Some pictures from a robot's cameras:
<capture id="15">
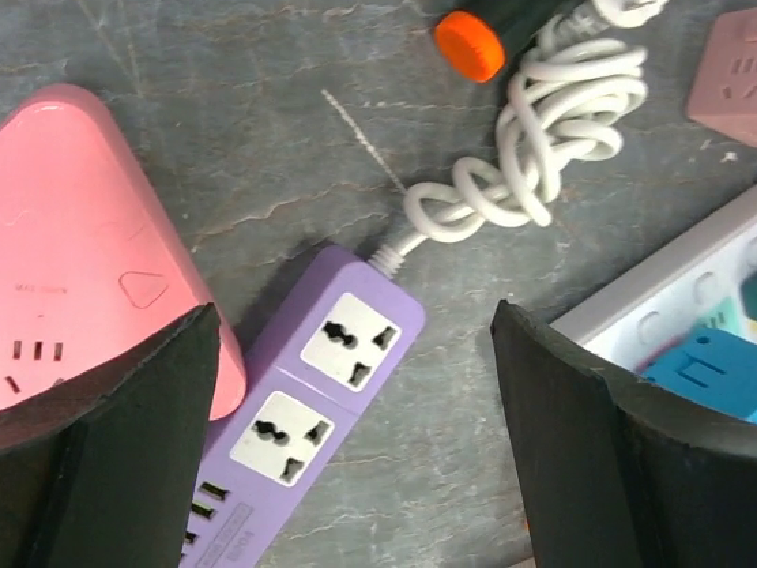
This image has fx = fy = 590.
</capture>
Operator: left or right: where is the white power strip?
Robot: Right
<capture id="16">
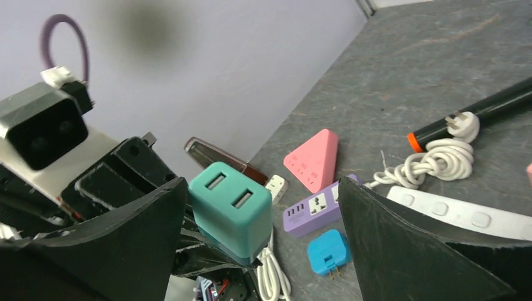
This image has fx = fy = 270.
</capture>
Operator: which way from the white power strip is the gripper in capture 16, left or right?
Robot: Left
